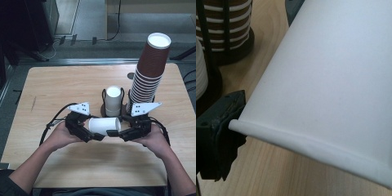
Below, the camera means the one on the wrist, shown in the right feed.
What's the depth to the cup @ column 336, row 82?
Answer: 6.2 centimeters
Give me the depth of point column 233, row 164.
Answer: 17.2 centimeters
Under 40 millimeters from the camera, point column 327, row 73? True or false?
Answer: false
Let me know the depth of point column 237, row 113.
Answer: 7.9 centimeters
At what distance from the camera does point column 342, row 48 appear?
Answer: 6.7 centimeters
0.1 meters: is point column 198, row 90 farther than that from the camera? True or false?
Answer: true
